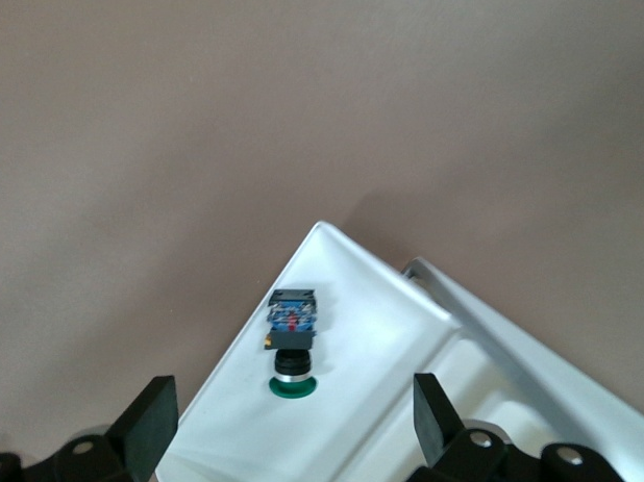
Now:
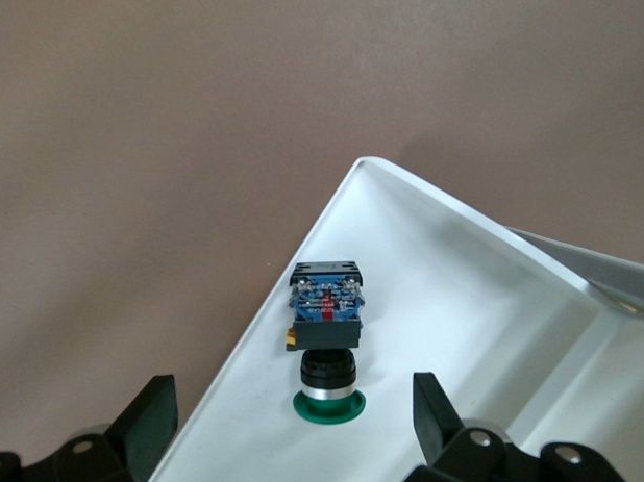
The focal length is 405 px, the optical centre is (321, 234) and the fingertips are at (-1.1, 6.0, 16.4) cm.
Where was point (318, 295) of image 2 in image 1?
[285, 314]
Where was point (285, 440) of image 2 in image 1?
[263, 409]
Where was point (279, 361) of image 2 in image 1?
[261, 355]
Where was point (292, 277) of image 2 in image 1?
[270, 301]
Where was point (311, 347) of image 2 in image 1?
[281, 347]
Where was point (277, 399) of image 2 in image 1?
[259, 381]
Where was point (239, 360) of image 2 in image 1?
[232, 354]
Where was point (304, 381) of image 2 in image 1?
[277, 370]
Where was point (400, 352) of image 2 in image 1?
[345, 352]
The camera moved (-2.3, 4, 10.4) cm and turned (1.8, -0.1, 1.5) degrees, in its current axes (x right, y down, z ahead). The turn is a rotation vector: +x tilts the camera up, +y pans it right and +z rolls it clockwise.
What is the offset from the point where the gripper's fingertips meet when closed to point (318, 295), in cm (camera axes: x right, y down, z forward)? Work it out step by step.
Match in image 1: (285, 314)
Lens distortion: small
With the camera's turn undone = (285, 314) rotated by (-1.8, 0.1, -1.5) degrees = (288, 328)
Shift in y = 328 - 295 = 33 px
Pixels from centre = 328 - 234 = 94 px
Depth = (focal length × move down - pixels from centre × move ahead) / shift = (405 × 4 - 94 × 10.4) / 33 = (1620 - 977.6) / 33 = 642.4 / 33 = 19.5 cm
Right of the camera = (x - centre x) × depth / focal length = (318 - 321) × 19.5 / 405 = -0.1 cm
Down from the camera = (y - centre y) × depth / focal length = (295 - 234) × 19.5 / 405 = 2.9 cm
From the fingertips = (right, down, depth) - fingertips = (-0.1, 2.9, 19.5) - (-1.1, 6.0, 16.4) = (1.0, -3.1, 3.1) cm
Between the fingers? no
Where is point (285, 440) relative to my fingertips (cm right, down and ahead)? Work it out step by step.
Match in image 1: (263, 409)
Lens distortion: small, but the shift is too small to rely on once the turn is undone
Estimated depth ≈ 24.4 cm
Right of the camera ≈ -2.2 cm
Down from the camera ≈ 12.6 cm
From the fingertips = (right, down, depth) - fingertips = (-2.2, 12.6, 24.4) - (-1.1, 6.0, 16.4) = (-1.1, 6.6, 8.0) cm
Between the fingers? no
